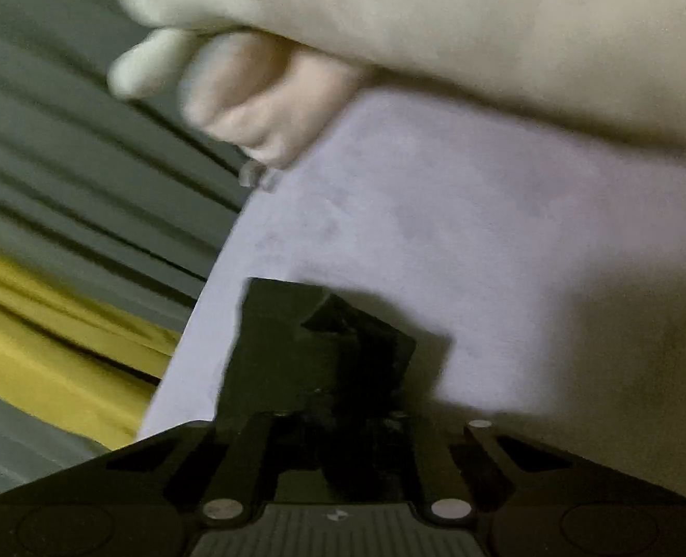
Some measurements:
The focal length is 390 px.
what depth is the point at (x=196, y=262) at
1.030 m

distance from the point at (x=638, y=461) to the point at (x=110, y=296)?
1.100 m

Could you work out the distance between the point at (x=196, y=262) and the point at (x=639, y=392)?
1.074 m

Give the 3D distance separating the point at (x=46, y=242) and the point at (x=630, y=354).
1.105 m

Would you say the point at (x=110, y=296) is behind the point at (x=639, y=392), depth-wise, from the camera's view? Write 1 for yes and 0 for no.
1

